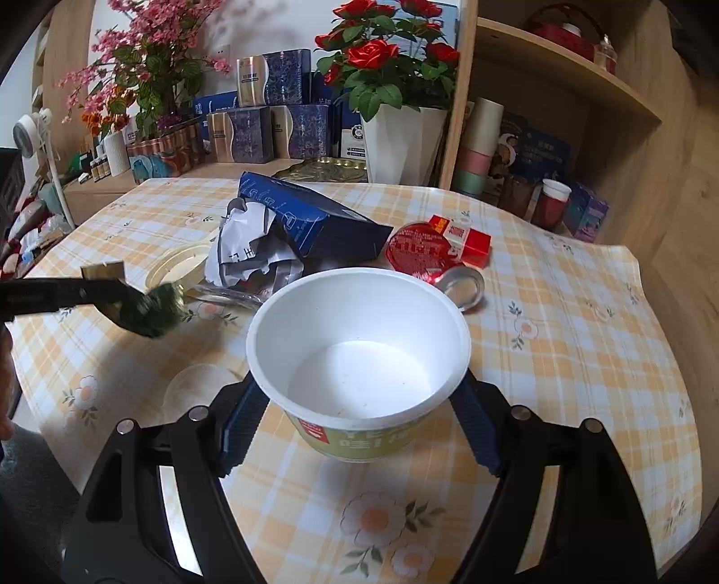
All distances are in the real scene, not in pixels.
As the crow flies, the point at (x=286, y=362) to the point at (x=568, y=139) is eighty-eight centimetres.
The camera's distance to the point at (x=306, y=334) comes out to thirteen centimetres.
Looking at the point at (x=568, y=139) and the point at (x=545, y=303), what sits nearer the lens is the point at (x=545, y=303).
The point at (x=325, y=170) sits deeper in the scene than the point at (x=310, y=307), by fifty-one centimetres.
